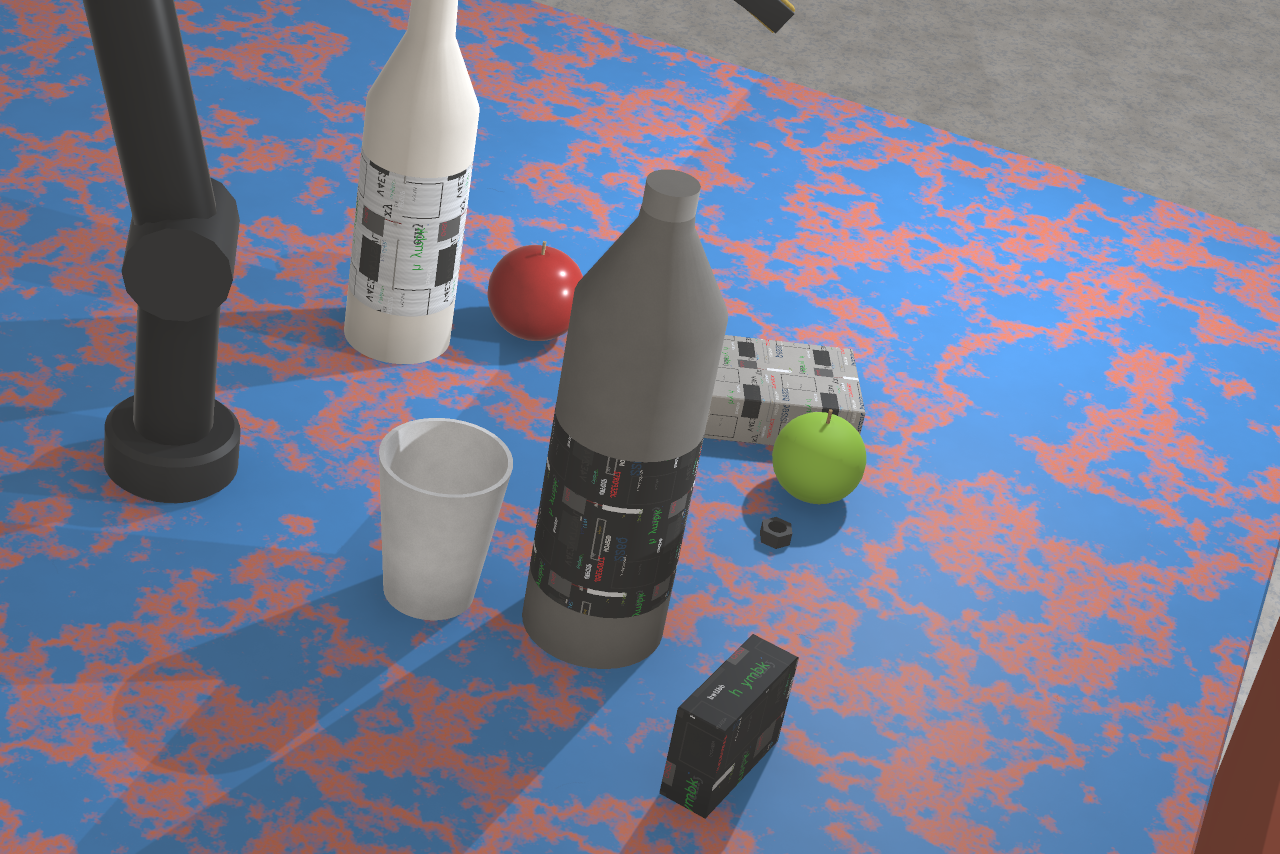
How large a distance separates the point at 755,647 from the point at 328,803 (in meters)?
0.257

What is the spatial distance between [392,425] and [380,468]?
0.679 ft

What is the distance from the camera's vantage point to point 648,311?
1.276m

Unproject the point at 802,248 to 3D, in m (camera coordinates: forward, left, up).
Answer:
(1.869, -0.130, 0.143)

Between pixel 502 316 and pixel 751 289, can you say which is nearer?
pixel 502 316

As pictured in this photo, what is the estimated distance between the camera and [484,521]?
54.45 inches

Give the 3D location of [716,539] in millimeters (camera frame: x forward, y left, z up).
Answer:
(1534, -50, -74)

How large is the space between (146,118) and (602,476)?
33.1 centimetres

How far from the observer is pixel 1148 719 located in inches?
57.11

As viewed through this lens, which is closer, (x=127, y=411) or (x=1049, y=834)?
(x=1049, y=834)

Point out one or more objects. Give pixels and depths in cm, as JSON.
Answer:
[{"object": "box", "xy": [728, 725], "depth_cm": 128.5}, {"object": "bottle", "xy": [626, 436], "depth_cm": 131.3}]

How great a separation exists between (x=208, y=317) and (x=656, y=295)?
0.312 meters

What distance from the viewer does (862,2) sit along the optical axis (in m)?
4.173

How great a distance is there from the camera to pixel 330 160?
1868 millimetres

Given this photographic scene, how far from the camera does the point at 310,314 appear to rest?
1.680 m

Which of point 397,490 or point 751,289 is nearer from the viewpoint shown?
point 397,490

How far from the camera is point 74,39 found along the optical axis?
1970 mm

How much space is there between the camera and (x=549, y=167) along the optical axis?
1.914 meters
